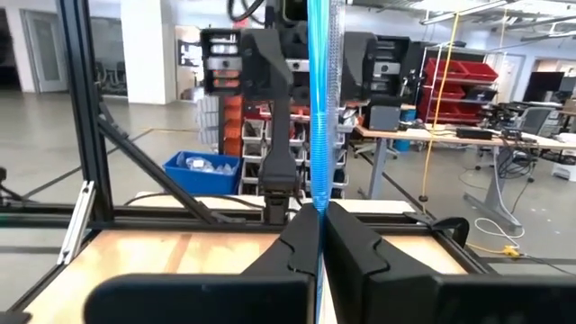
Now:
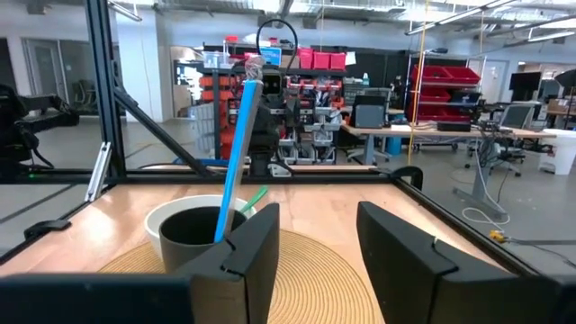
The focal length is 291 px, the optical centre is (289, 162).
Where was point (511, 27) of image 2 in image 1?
[533, 21]
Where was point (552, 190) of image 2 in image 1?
[566, 200]
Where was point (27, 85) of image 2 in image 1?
[27, 63]
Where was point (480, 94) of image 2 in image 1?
[495, 92]
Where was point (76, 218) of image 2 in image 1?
[43, 298]
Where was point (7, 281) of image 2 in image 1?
on the gripper
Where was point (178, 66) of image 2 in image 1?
[183, 44]
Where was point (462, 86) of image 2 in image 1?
[478, 83]
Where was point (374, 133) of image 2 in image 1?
[390, 137]
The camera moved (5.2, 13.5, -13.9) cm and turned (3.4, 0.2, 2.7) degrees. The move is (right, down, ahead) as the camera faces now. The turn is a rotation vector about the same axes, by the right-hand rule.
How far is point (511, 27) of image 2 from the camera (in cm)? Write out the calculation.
In image 1: (533, 21)
Lens distortion: small
Corrected for the turn = (533, 21) rotated by (-3.4, -0.2, -2.7) degrees = (518, 31)
Shift in x = 518 - 511 = 7 px, too small to triangulate
Estimated depth ≈ 497.4 cm
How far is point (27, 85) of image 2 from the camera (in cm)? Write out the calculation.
In image 1: (27, 63)
Lens distortion: small
Corrected for the turn = (27, 63) rotated by (-3.4, -0.2, -2.7) degrees = (26, 94)
Shift in y = 94 - 85 = 9 px, too small to triangulate
Estimated depth ≈ 499.8 cm
